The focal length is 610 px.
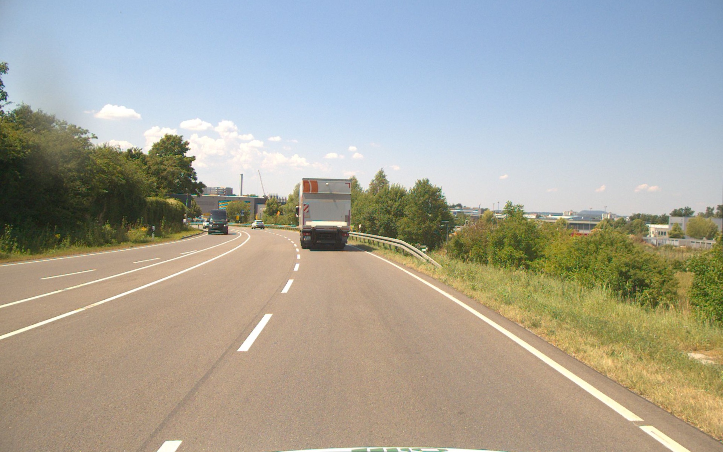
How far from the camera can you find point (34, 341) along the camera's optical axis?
25.1 feet

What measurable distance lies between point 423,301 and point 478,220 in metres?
42.1

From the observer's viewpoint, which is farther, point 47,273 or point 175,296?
point 47,273

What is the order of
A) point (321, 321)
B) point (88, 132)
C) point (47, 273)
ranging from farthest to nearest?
1. point (88, 132)
2. point (47, 273)
3. point (321, 321)

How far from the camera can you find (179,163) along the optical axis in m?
79.7

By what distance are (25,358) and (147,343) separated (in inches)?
53.9

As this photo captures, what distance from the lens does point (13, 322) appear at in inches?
358

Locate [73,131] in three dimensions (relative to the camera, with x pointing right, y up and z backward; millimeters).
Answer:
(-18264, 5400, -37836)

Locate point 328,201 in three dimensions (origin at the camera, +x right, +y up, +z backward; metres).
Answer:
(-1.96, 0.99, -30.90)

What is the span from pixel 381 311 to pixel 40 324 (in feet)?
17.7

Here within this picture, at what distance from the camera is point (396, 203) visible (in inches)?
3002

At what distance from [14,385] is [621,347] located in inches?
270

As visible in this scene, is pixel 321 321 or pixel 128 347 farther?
pixel 321 321

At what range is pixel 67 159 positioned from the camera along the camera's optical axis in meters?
35.5

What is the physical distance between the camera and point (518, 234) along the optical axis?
40136 millimetres

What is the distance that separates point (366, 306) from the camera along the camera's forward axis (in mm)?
11380

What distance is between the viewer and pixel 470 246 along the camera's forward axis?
52.7 metres

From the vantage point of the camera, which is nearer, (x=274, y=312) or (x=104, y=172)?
(x=274, y=312)

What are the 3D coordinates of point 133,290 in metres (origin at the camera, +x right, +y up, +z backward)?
(-5.10, -1.43, -13.27)

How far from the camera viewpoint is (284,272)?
18.8 m

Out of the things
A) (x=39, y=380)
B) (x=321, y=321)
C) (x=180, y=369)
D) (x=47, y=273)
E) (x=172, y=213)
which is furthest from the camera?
(x=172, y=213)

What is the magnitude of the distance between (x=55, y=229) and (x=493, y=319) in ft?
101

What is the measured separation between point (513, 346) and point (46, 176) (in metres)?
32.3
